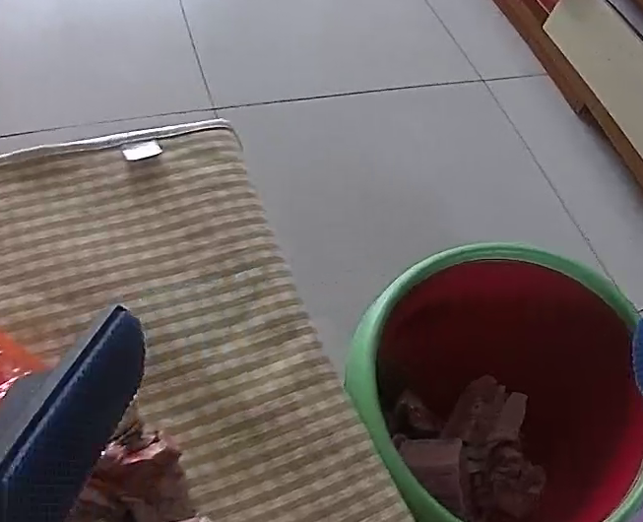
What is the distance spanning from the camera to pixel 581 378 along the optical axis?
0.487 meters

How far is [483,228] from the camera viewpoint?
3.362ft

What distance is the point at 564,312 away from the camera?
0.473 metres

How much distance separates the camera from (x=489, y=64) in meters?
1.263

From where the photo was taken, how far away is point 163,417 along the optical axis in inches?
12.46

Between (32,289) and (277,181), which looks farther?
(277,181)

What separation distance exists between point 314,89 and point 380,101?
129 millimetres

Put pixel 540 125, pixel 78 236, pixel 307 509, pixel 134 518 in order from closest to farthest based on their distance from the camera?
pixel 134 518 → pixel 307 509 → pixel 78 236 → pixel 540 125

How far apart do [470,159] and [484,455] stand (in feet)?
2.338

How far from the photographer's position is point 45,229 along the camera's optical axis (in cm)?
34.9

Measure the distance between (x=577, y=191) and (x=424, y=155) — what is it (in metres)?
0.329

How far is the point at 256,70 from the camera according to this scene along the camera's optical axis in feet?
3.565

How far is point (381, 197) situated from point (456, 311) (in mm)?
528

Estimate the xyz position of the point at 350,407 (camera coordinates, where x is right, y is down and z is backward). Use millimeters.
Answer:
(15, 85, -345)

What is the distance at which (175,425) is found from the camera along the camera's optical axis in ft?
1.035

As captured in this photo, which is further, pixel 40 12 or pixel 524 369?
pixel 40 12

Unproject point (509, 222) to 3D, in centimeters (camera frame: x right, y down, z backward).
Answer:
(33.4, -6.4, -104.3)

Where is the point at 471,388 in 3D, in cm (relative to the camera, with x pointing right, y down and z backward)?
(13.9, 12.6, -56.2)

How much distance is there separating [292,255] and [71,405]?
0.823 m

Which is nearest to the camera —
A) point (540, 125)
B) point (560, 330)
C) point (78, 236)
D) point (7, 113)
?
point (78, 236)

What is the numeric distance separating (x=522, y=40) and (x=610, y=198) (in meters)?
0.476

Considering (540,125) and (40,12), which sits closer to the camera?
(40,12)

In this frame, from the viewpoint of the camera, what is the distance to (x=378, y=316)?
15.72 inches
